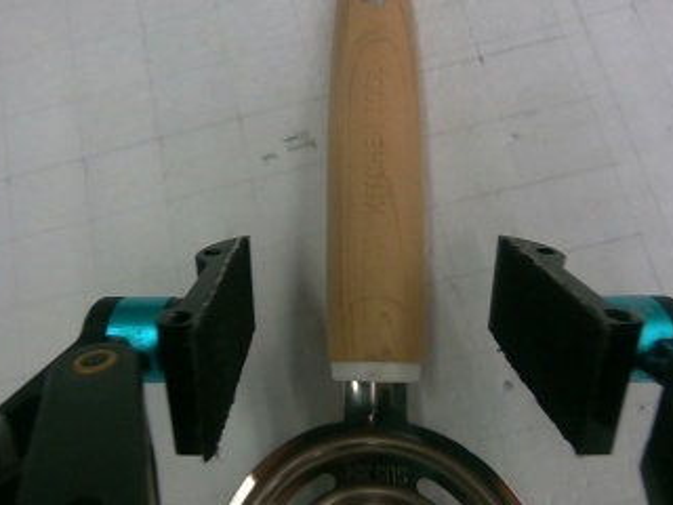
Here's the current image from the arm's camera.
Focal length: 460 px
the spot at [47, 219] z-depth (millimeters):
130
depth reading for the spot at [43, 112] (millimeters):
137
the spot at [223, 43] depth estimate (millimeters):
136
farther object (the spot at [221, 259] | the spot at [625, 257]):
spot at [625, 257]
